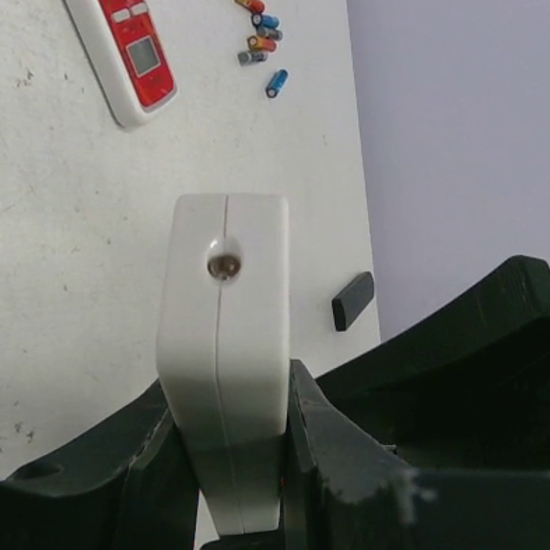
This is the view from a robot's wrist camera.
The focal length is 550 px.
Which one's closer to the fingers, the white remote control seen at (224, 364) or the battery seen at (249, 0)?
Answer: Closer one's the white remote control.
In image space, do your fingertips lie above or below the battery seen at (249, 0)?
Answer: In the photo, the fingertips are below the battery seen at (249, 0).
